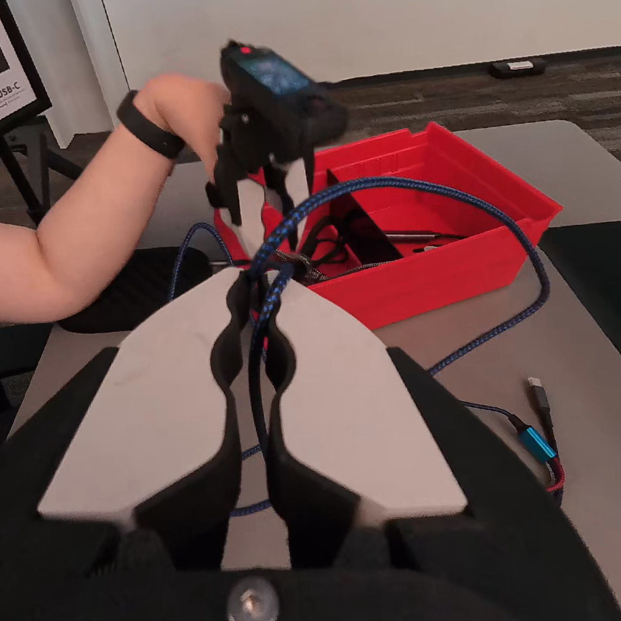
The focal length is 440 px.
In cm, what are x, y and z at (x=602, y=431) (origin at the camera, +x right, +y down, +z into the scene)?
(23.2, 9.7, 39.1)

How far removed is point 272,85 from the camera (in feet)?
1.001

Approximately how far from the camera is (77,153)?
2.357 meters

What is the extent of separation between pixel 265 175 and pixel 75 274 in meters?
0.225

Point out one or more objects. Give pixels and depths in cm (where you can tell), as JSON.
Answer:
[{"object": "blue-sleeved plug", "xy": [535, 440], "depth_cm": 36.9}, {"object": "blue braided cable", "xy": [445, 191]}]

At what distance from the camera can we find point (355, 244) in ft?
1.740

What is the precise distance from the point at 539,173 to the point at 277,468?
70.1 cm

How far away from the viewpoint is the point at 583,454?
1.240ft

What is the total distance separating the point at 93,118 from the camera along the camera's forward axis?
8.141 ft

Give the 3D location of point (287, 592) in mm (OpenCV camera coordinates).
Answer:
(-3, 33, 52)

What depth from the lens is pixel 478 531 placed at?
2.58 inches

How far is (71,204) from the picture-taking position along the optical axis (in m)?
0.415

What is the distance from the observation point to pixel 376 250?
18.74 inches
